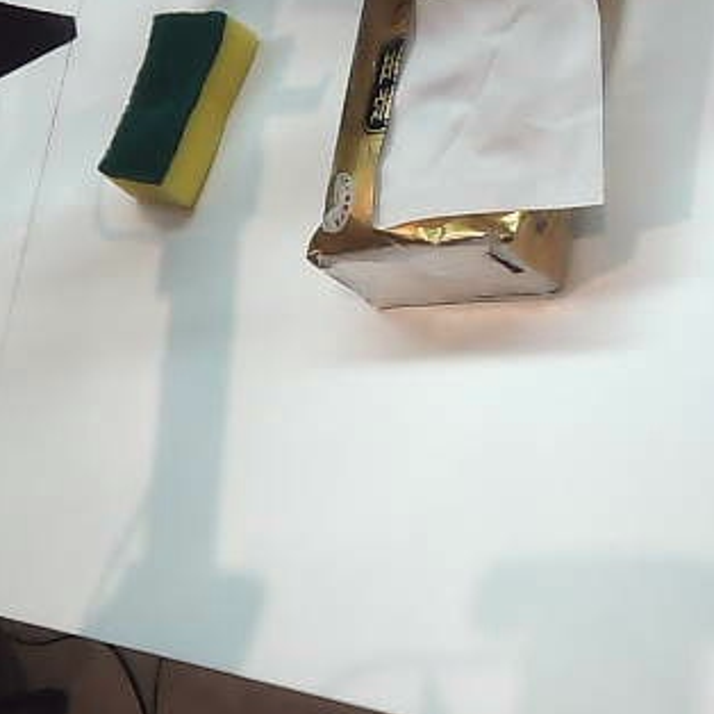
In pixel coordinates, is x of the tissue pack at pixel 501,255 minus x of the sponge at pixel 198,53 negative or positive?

Positive.

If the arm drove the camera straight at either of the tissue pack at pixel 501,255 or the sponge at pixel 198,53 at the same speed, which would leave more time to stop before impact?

The sponge.

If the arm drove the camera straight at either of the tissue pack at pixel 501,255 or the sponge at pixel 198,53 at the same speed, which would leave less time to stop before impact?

The tissue pack.

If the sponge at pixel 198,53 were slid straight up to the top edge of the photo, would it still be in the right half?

No.

